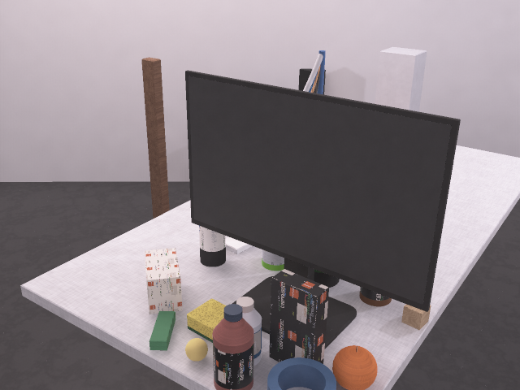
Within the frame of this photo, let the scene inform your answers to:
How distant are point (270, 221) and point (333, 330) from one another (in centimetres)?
23.8

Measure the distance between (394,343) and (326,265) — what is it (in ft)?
0.649

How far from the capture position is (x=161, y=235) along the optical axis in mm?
1420

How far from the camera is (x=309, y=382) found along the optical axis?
929mm

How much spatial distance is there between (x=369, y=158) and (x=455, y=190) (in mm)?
911

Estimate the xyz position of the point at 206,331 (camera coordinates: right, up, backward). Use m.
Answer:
(-0.099, -0.253, -1.037)

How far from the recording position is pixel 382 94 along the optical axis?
2.938 meters

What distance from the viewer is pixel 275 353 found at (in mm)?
991

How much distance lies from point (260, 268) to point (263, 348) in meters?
0.280

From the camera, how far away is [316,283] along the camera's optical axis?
920 millimetres

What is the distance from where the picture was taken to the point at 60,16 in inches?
127.15

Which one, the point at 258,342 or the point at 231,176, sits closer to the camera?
the point at 258,342

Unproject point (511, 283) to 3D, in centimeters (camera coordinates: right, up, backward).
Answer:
(117.6, -41.2, -261.0)

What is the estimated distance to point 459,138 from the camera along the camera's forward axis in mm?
3629

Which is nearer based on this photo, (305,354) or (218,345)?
(218,345)

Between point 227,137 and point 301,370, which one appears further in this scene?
point 227,137

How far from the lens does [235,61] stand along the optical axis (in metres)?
3.372
